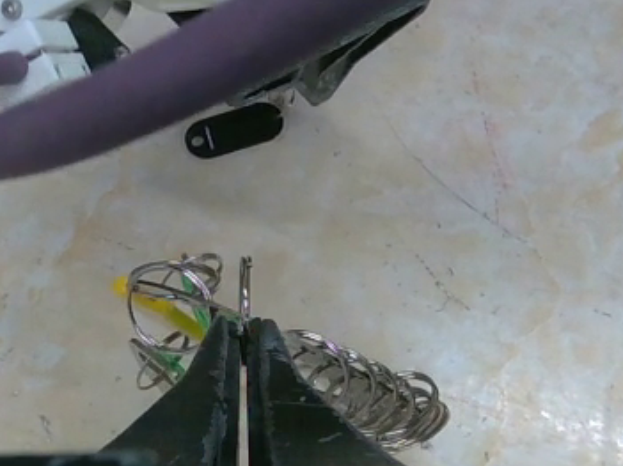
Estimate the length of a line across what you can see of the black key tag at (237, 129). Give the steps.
Actual span ~ 4.8 cm
Edge pixels: (186, 145), (281, 116)
Span in pixels = sqrt((281 - 186)**2 + (145 - 116)**2) = 99 px
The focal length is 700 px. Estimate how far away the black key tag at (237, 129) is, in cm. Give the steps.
Depth = focal length * actual span / span in pixels = 700 * 4.8 / 99 = 33.9 cm
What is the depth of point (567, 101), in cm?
32.5
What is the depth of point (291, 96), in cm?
34.7
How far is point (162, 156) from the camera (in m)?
0.338
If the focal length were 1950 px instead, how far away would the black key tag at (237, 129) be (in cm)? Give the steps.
Depth = focal length * actual span / span in pixels = 1950 * 4.8 / 99 = 94.5 cm
